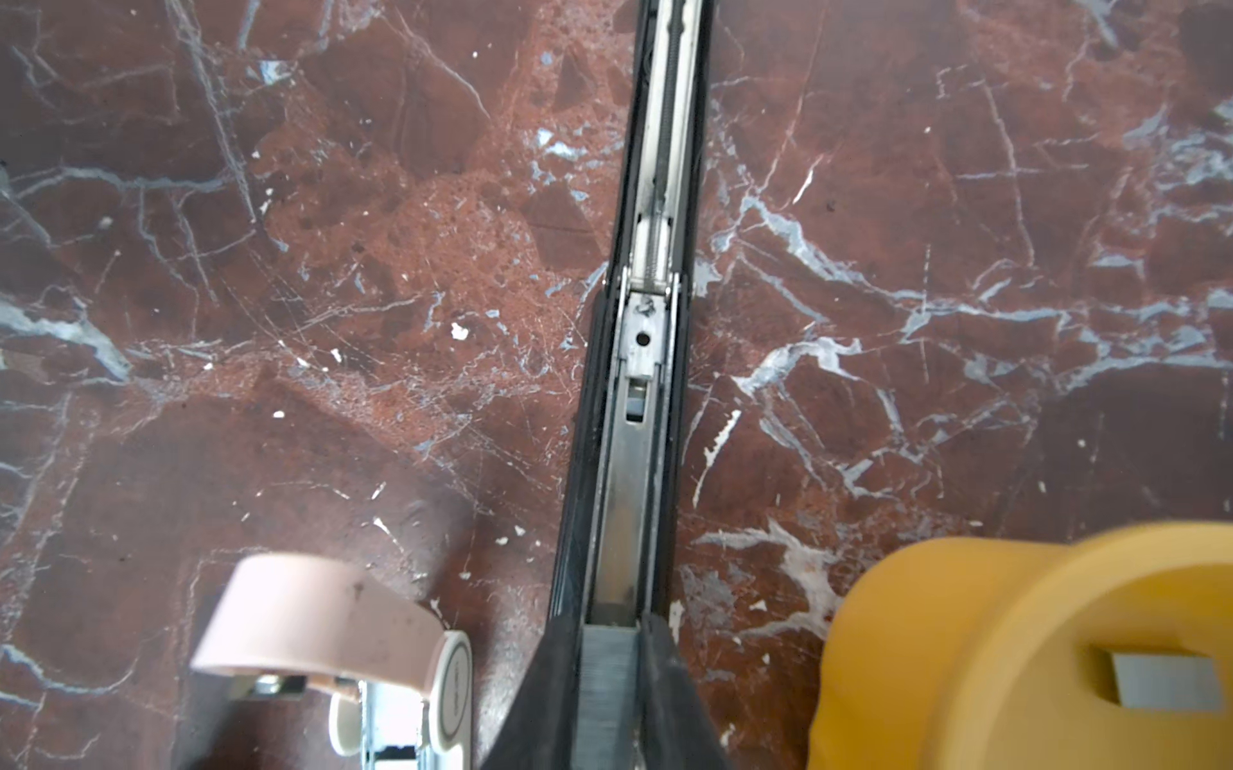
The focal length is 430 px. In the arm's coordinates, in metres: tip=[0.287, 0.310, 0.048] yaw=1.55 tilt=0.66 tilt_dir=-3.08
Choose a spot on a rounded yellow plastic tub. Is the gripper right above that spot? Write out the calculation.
Rounded yellow plastic tub: at (978, 632)
Going straight down, the gripper lands at: (595, 636)
Gap right in the image ~ 0.064 m
Gap up in the image ~ 0.008 m
Image right, in the arm's axes = (cos(yaw), sin(yaw)) = (cos(1.55), sin(1.55)) = (0.021, 1.000)
Image up, in the arm's axes = (-sin(yaw), cos(yaw)) = (-1.000, 0.021)
Move = gap right * image right + gap up * image up = 0.064 * (0.021, 1.000) + 0.008 * (-1.000, 0.021) = (-0.007, 0.064) m
Target = tip + move = (0.287, 0.310) + (-0.007, 0.064) = (0.280, 0.374) m
Length of the move = sqrt((-0.007)**2 + 0.064**2) = 0.064 m
Lined up (within 0.02 m)? 0.064 >= 0.02, so no
